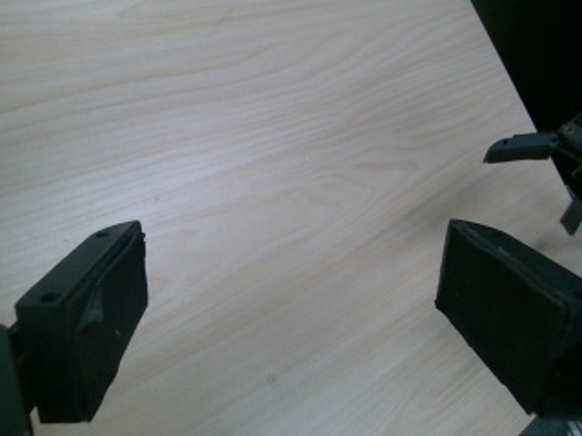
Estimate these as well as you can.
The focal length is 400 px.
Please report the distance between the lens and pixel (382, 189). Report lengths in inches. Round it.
13 in

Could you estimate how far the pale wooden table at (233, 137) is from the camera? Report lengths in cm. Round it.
28 cm

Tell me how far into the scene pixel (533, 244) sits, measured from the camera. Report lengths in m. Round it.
0.41 m

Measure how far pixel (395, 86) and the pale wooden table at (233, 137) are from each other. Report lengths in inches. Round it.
7 in

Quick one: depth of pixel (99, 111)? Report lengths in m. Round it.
0.24 m

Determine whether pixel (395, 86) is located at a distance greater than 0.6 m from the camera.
no

